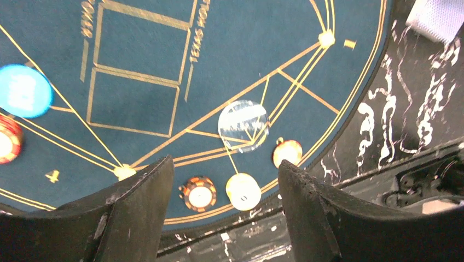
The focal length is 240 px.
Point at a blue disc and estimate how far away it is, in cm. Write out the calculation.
Pixel: (26, 90)
Edges: (26, 66), (26, 117)
Span in pixels = 117 - 66 = 51 px
True span ~ 5.0 cm
Depth = focal length * true span / span in pixels = 240 * 5.0 / 51 = 23.5 cm
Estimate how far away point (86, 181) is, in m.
0.271
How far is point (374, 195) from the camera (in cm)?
38.4
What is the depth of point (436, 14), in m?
0.296
